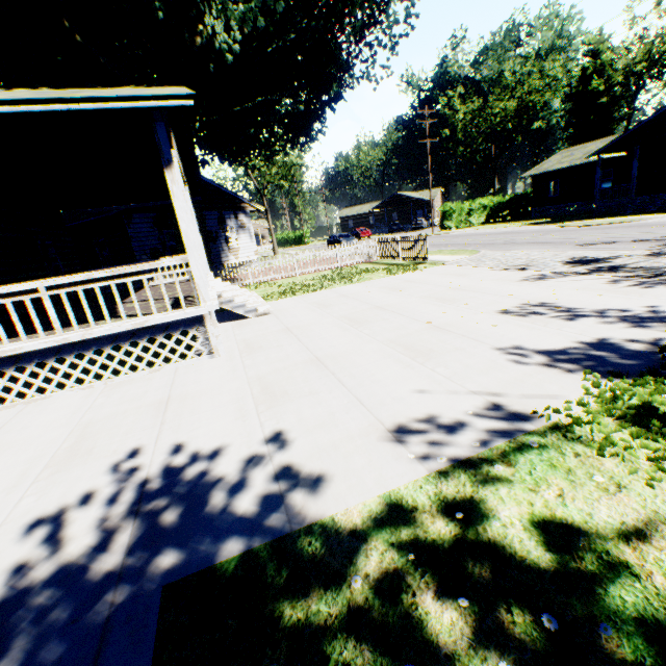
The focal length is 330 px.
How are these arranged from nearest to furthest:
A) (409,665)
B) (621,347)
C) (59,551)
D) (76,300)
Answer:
(409,665), (59,551), (621,347), (76,300)

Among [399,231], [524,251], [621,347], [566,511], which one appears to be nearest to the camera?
[566,511]

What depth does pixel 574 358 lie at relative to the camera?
14.8 feet

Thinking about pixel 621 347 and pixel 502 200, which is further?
pixel 502 200

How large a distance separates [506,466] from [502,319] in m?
4.25

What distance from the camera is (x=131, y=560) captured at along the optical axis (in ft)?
8.30

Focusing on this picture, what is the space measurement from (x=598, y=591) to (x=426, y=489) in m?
1.15

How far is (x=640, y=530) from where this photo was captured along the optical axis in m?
2.16

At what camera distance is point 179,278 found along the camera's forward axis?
15.4 metres

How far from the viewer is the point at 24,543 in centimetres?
285

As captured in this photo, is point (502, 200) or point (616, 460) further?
point (502, 200)

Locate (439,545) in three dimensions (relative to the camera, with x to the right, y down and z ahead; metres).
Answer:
(0.73, 1.45, 2.27)

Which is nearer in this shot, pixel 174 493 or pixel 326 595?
pixel 326 595

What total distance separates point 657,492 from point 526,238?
776 inches

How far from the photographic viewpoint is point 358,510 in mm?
2654

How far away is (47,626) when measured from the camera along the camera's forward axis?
215 cm

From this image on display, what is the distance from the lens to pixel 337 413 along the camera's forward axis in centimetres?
409

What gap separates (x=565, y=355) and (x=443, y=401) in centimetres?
208

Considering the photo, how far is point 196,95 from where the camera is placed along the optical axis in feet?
17.2

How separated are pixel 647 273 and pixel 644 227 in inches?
443

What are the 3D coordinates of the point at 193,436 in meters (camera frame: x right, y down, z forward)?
(-1.72, 1.27, 4.09)

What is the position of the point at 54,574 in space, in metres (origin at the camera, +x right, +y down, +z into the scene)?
(-2.10, 1.82, 2.51)

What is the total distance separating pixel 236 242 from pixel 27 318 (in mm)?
16287
